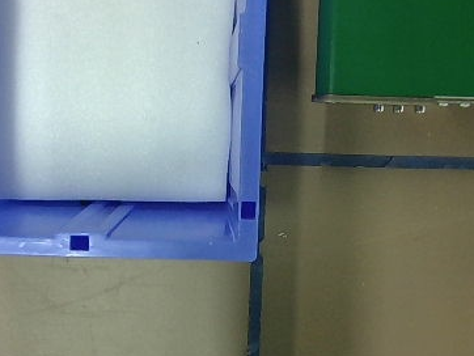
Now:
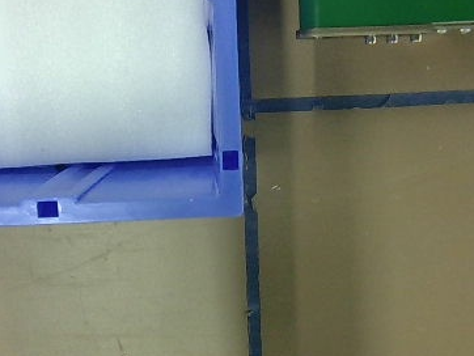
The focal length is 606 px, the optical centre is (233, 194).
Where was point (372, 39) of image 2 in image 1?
[380, 108]
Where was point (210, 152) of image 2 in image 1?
[223, 198]
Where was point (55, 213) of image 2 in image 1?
[86, 248]
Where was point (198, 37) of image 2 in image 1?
[222, 93]
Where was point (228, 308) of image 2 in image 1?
[229, 346]
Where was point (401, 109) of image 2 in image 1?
[402, 170]
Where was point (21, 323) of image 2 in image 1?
[32, 347]
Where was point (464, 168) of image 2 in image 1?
[457, 229]
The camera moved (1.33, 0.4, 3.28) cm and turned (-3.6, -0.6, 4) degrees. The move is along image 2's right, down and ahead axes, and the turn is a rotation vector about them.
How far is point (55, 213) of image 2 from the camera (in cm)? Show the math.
Same point in image 1: (86, 248)
Lens distortion: small
Corrected for the turn = (86, 248) rotated by (3.6, 0.6, -4) degrees = (96, 220)
Shift in x = 96 - 55 = 41 px
Pixels from centre = 96 - 233 = -137 px
Depth = (focal length × move right - pixels from centre × move ahead) / shift = (606 × 1.33 - (-137) × 3.28) / 41 = (805.98 - (-449.36)) / 41 = 1255.34 / 41 = 30.6 cm
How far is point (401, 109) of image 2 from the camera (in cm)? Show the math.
Same point in image 1: (402, 170)
Lens distortion: small
Corrected for the turn = (402, 170) rotated by (3.6, 0.6, -4) degrees = (406, 120)
Shift in y = 120 - 109 = 11 px
Pixels from centre = 120 - 194 = -74 px
Depth = (focal length × move down - pixels from centre × move ahead) / shift = (606 × 0.4 - (-74) × 3.28) / 11 = (242.4 - (-242.72)) / 11 = 485.12 / 11 = 44.1 cm
